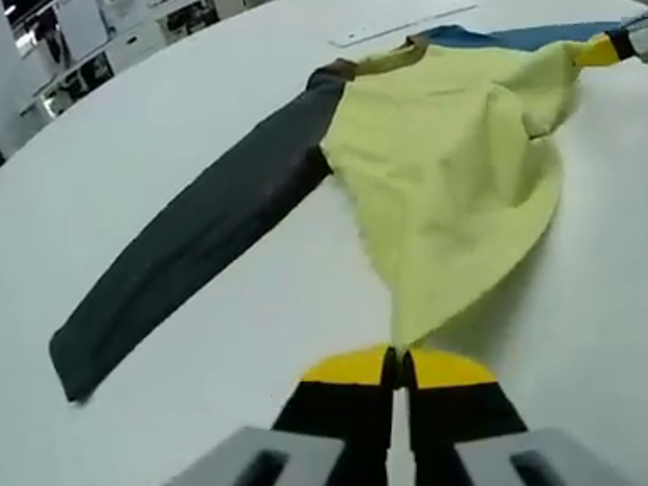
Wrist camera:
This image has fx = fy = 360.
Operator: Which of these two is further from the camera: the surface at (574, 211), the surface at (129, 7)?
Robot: It's the surface at (129, 7).
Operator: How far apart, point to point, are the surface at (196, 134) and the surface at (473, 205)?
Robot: It's about 342 millimetres.
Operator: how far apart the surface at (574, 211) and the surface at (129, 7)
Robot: approx 2333 millimetres
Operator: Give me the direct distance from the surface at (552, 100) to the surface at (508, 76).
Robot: They're about 48 millimetres apart.
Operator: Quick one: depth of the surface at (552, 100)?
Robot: Roughly 257 millimetres.
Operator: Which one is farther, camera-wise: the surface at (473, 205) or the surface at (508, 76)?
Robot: It would be the surface at (508, 76).
